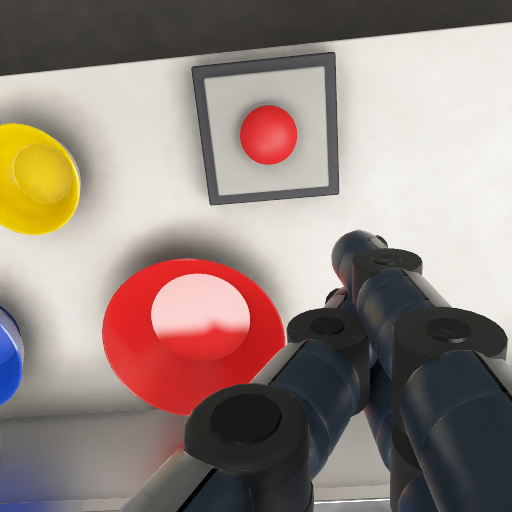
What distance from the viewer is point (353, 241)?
122 mm

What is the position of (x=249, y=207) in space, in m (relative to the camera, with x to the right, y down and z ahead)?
(-0.006, -0.048, 0.447)

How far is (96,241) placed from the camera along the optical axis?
464 mm

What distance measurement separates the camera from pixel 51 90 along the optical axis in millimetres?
412

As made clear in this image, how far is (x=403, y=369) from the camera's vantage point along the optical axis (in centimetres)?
7.3

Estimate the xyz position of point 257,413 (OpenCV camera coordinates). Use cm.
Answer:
(0.0, 2.6, 7.4)

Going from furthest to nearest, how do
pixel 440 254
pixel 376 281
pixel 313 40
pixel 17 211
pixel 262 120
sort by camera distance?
pixel 313 40 → pixel 440 254 → pixel 17 211 → pixel 262 120 → pixel 376 281

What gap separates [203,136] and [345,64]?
0.141 metres

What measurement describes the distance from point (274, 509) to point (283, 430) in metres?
0.012

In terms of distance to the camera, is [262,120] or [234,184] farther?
[234,184]

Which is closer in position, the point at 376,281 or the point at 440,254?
the point at 376,281

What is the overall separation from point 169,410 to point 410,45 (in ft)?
1.378

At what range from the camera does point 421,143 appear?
42.0 cm

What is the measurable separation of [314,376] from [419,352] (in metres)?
0.022

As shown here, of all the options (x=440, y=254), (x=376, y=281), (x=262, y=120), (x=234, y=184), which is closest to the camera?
(x=376, y=281)

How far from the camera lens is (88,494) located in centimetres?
43.2

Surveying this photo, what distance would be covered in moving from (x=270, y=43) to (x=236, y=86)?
76.1 centimetres

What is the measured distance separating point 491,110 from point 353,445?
348mm

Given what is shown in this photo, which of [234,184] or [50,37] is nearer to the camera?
[234,184]

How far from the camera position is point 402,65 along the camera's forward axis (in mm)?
396

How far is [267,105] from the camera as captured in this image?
1.219 ft

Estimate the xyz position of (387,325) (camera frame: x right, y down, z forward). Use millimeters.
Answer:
(25, 13, 84)

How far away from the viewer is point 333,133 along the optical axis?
1.280 feet
